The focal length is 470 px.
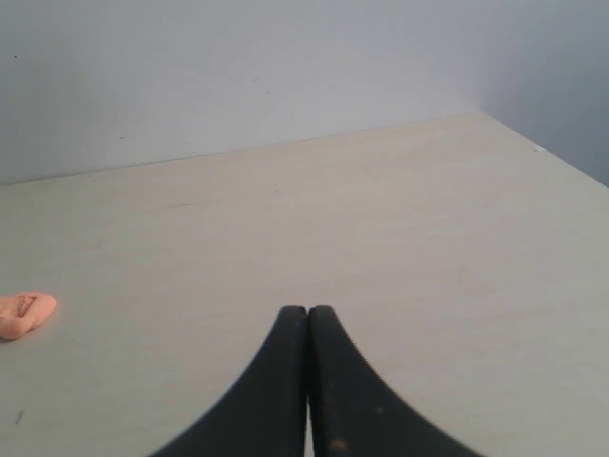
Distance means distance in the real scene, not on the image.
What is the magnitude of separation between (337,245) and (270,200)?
12.4 cm

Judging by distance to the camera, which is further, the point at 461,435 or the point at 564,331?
the point at 564,331

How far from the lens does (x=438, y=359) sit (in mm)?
336

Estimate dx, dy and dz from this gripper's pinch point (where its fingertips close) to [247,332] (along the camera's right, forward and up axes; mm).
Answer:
(-46, 256, -64)

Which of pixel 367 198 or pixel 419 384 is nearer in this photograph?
pixel 419 384

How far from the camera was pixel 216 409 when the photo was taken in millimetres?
73

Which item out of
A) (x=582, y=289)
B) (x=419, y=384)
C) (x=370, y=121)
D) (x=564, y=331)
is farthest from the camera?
(x=370, y=121)

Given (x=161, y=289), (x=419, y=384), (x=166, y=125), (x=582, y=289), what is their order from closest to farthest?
(x=419, y=384) → (x=582, y=289) → (x=161, y=289) → (x=166, y=125)

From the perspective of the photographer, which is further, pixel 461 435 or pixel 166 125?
pixel 166 125

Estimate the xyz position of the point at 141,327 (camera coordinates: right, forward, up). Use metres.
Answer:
(-0.134, 0.391, -0.096)

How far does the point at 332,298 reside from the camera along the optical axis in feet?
1.313

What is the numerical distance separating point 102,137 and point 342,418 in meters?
0.658

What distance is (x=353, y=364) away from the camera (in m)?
0.087

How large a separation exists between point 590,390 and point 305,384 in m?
0.289

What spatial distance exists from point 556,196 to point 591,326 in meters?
0.199

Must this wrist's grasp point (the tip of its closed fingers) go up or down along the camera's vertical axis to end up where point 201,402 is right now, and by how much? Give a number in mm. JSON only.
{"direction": "down", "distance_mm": 98}

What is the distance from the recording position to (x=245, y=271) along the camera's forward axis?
1.453ft

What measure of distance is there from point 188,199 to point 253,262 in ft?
0.531

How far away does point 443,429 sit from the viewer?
0.951 ft

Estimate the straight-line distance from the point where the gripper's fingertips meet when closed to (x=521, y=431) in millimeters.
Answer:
233

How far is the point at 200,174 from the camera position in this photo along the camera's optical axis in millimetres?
630

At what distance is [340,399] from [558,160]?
0.607m

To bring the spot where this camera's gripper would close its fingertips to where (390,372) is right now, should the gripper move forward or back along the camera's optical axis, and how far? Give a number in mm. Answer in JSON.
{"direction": "forward", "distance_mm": 209}

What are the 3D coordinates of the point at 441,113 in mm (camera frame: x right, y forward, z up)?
(213, 726, 149)

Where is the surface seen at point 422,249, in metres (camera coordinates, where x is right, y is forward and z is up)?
(0.114, 0.448, -0.038)

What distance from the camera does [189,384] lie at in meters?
0.339

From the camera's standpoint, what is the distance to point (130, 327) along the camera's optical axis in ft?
1.286
